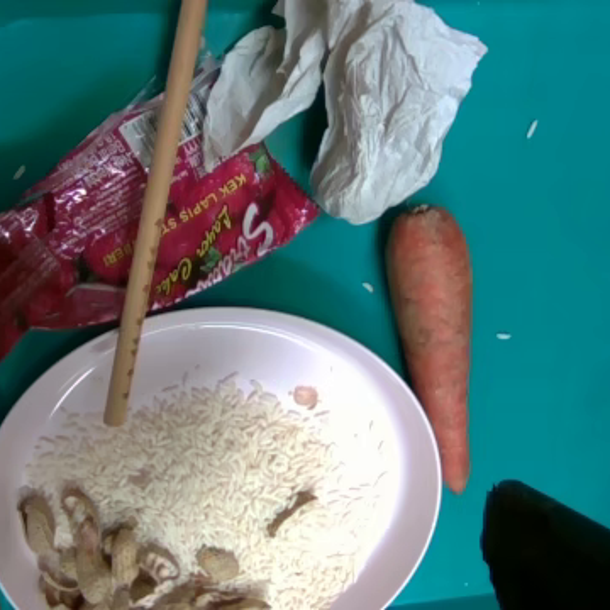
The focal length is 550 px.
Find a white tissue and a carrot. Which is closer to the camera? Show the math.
White tissue: pixel (400, 58), depth ~ 13.7 cm
Carrot: pixel (427, 244), depth ~ 18.9 cm
Compare the depths: 13.7 < 18.9
Closer to the camera: white tissue
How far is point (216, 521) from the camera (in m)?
0.234
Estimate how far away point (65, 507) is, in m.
0.229
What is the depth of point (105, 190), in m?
0.175
